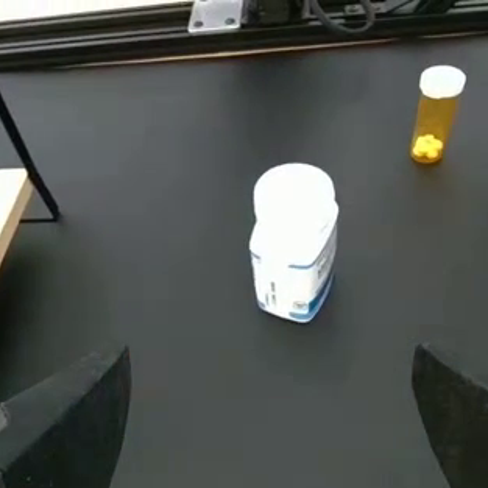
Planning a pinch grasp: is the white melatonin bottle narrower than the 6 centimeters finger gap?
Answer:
yes
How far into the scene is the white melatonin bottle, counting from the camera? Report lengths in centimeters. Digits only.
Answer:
25
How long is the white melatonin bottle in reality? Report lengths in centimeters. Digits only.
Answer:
9
